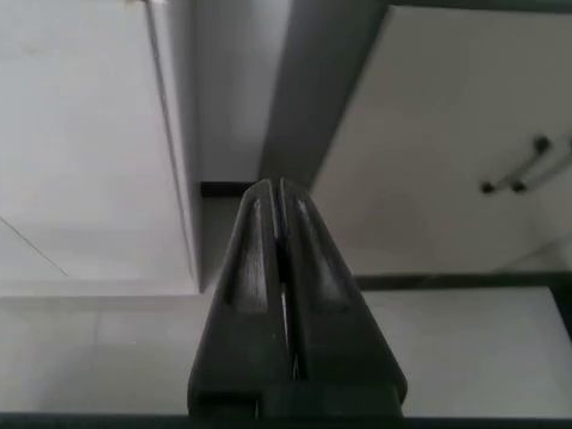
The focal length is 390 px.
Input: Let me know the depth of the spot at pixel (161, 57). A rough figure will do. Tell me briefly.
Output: Looks like 37 cm.
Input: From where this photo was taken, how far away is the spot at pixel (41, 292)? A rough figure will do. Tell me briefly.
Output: Estimated at 99 cm.
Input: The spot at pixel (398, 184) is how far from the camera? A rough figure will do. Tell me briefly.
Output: About 63 cm from the camera.
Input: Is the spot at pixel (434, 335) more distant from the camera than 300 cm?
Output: no
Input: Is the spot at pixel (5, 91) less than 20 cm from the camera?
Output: no
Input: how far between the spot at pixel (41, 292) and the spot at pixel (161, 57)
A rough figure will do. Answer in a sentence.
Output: That's roughly 89 cm.
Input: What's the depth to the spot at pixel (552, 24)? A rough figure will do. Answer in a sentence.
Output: I'd say 40 cm.
